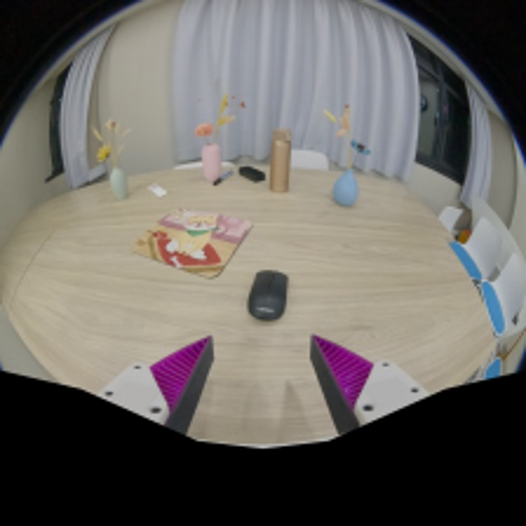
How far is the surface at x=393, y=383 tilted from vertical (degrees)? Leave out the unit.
48
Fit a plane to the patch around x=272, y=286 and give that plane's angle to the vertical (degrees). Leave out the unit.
81
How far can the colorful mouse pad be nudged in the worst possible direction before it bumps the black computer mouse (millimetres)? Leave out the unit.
77
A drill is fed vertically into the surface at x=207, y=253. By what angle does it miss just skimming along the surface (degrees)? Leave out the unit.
89
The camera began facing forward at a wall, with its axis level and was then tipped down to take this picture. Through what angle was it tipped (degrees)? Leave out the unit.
44
